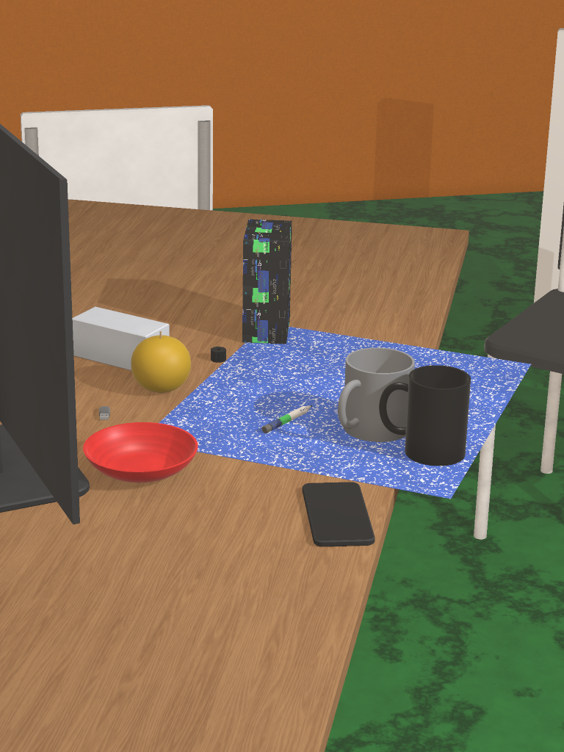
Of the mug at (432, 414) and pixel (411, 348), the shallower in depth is the mug at (432, 414).
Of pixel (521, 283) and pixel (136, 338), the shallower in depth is pixel (136, 338).
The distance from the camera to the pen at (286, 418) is 7 ft.
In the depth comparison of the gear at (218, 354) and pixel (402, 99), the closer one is the gear at (218, 354).
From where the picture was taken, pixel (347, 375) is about 7 ft away.
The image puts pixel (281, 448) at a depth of 7 ft.
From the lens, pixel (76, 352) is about 7 ft away.
